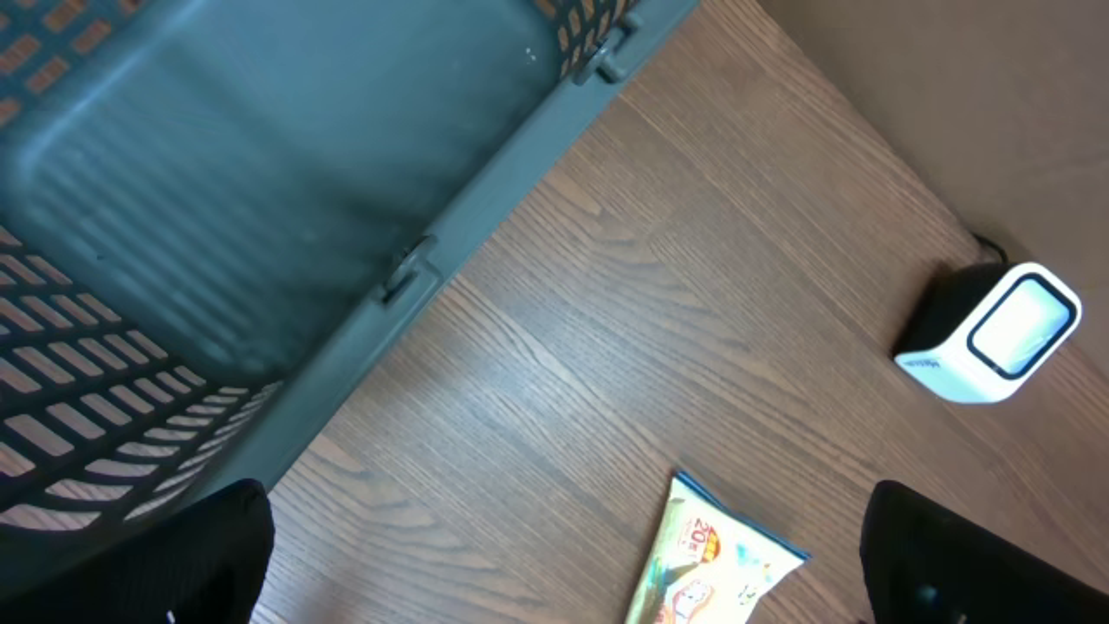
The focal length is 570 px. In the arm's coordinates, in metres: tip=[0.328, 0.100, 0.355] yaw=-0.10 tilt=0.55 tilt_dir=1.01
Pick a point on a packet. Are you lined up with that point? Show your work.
Packet: at (718, 560)
Where the gripper would land: (433, 370)
Offset right in the image ≈ 0.237 m
Offset up in the image ≈ -0.162 m
Image right, in the arm's axes = (cos(yaw), sin(yaw)) = (cos(-0.10), sin(-0.10)) = (0.995, -0.100)
Image up, in the arm's axes = (-sin(yaw), cos(yaw)) = (0.100, 0.995)
Move = offset right × image right + offset up × image up = 0.237 × (0.995, -0.100) + (-0.162) × (0.100, 0.995) = (0.220, -0.185) m
Target = tip + move = (0.328, 0.100) + (0.220, -0.185) = (0.548, -0.085) m
Length of the move = √(0.220² + (-0.185)²) = 0.287 m
Lined up (within 0.02 m)? 0.287 ≥ 0.02, so no
